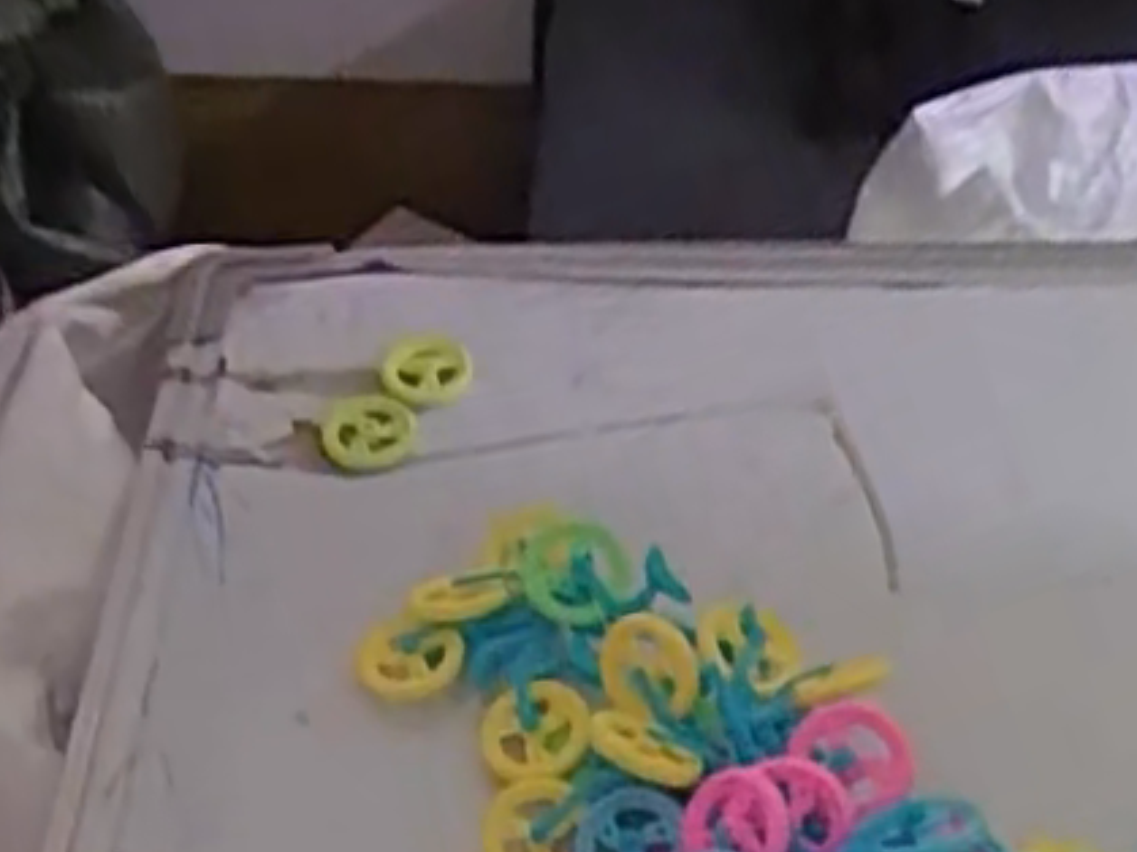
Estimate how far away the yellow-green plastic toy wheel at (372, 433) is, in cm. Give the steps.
Edge pixels: (317, 431), (415, 431)
Actual span ≈ 3.1 cm
Apparent span = 415 - 317 = 98 px
Focal length ≈ 1580 px
Distance = focal length · actual span / apparent span = 1580 · 3.1 / 98 = 50.0 cm
